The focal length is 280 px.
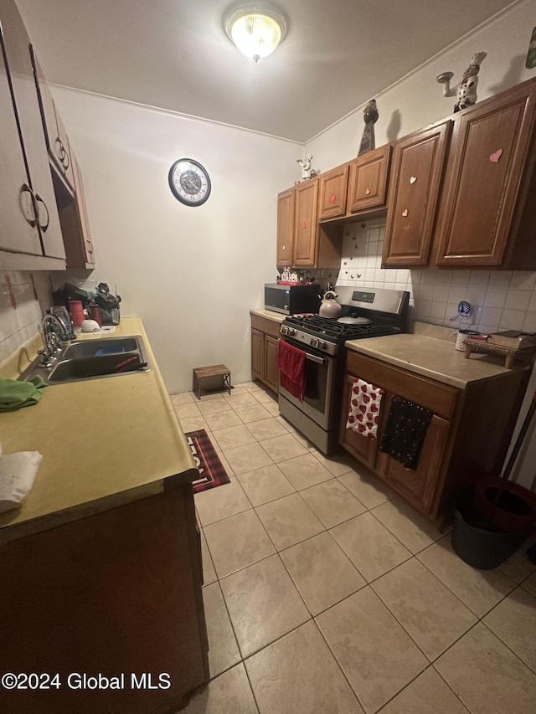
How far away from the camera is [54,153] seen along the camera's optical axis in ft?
3.98

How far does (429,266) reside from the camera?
1684mm

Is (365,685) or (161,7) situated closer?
(365,685)

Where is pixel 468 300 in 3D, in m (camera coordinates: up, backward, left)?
(0.36, -1.75, -1.26)

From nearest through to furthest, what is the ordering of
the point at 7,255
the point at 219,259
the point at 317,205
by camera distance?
the point at 7,255, the point at 317,205, the point at 219,259

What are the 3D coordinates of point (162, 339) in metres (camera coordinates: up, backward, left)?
(0.18, -2.89, 1.10)

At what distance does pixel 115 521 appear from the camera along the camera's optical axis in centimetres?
63

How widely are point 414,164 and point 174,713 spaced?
271 cm

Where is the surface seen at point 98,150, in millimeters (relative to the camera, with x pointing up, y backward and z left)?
(1699, -2283, 1393)

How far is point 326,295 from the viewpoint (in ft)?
8.45

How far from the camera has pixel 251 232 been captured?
301 cm

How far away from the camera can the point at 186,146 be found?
2543 millimetres

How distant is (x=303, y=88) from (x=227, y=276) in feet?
5.37

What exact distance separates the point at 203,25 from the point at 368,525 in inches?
116

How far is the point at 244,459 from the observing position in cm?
209

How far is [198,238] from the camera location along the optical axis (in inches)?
110

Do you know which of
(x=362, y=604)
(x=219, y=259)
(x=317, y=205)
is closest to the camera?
(x=362, y=604)

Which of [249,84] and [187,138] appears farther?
[187,138]

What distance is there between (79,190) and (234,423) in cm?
214

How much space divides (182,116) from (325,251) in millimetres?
1736

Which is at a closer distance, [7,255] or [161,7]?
[7,255]

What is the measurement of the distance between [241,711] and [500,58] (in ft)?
10.3

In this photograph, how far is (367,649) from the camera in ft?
3.49
